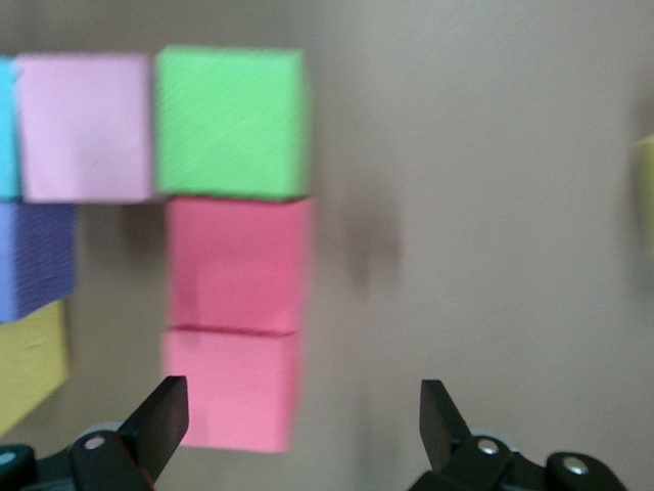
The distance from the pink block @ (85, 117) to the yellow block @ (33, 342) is 0.14 meters.
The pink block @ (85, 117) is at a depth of 0.17 meters.
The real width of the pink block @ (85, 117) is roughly 0.06 meters.
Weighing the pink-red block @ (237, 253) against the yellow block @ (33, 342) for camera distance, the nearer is the pink-red block.
